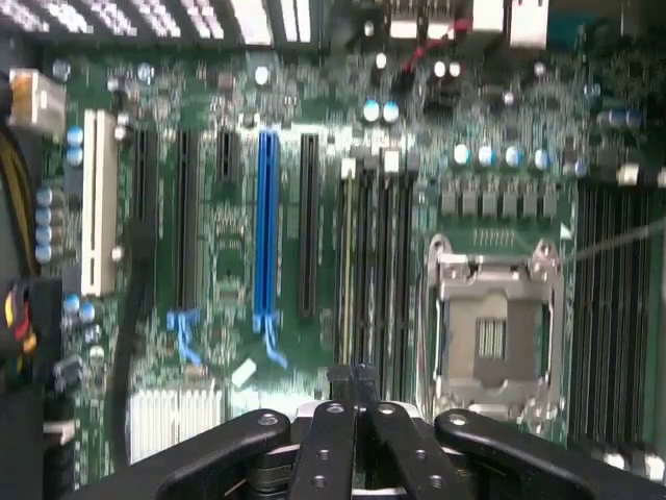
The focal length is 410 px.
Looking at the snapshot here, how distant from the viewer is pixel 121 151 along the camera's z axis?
0.675 feet

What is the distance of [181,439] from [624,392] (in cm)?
22.9

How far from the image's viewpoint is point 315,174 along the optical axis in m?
0.206

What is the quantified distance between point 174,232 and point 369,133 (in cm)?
11.1

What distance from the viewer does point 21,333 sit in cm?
16.0

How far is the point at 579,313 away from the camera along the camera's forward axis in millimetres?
213

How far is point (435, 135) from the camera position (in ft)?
0.693

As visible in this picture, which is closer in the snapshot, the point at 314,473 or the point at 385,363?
the point at 314,473

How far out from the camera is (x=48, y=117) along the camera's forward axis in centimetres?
19.2

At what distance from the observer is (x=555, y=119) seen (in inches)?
8.38

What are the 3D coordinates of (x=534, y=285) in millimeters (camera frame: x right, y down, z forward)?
(104, 16, 209)

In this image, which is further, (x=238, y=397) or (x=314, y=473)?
(x=238, y=397)

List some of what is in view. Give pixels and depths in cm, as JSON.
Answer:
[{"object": "CPU socket", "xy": [494, 333], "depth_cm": 21.1}]

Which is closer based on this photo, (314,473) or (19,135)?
(314,473)

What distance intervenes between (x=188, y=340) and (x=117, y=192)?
0.083m

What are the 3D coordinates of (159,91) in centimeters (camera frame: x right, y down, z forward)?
(-8.7, -8.3, 20.7)

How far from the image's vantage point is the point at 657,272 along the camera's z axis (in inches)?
8.51

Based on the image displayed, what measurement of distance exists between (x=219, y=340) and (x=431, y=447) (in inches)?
5.69
